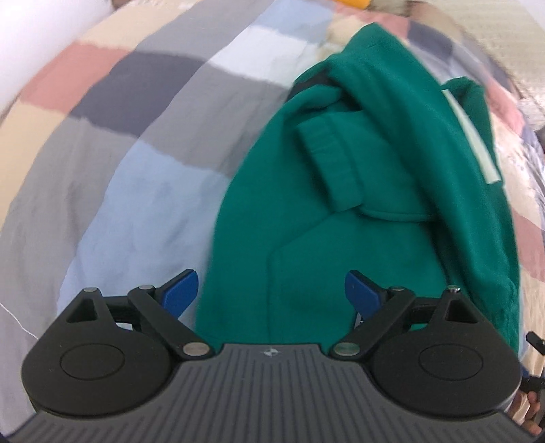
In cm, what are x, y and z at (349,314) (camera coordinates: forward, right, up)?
(21.6, 6.9, -9.3)

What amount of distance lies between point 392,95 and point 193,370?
1.156 ft

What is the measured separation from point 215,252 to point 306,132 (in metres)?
0.158

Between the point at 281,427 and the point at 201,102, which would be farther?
the point at 201,102

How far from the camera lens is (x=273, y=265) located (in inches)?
8.56

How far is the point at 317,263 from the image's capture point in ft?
0.745

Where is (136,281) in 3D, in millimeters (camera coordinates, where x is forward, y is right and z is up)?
(198, -120, -60)

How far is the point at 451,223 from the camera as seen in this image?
0.238m

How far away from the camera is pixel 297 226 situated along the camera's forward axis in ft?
0.779

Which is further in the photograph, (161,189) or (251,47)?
(251,47)

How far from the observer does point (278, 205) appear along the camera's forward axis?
238mm

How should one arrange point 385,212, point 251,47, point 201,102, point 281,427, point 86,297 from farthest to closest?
1. point 251,47
2. point 201,102
3. point 385,212
4. point 86,297
5. point 281,427

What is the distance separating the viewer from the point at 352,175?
25.1cm

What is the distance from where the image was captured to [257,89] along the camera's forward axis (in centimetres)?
34.4

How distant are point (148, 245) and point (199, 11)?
526 mm

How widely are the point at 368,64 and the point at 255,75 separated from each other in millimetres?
173

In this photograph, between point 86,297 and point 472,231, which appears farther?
point 472,231

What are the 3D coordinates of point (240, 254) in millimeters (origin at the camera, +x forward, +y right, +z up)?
(215, -28, -35)

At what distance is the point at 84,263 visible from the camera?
18.9cm

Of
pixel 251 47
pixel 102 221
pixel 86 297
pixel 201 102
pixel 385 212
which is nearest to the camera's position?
pixel 86 297

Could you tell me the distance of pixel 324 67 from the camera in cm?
33.4

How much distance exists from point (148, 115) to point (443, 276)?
0.401m

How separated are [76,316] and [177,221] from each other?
0.548 ft
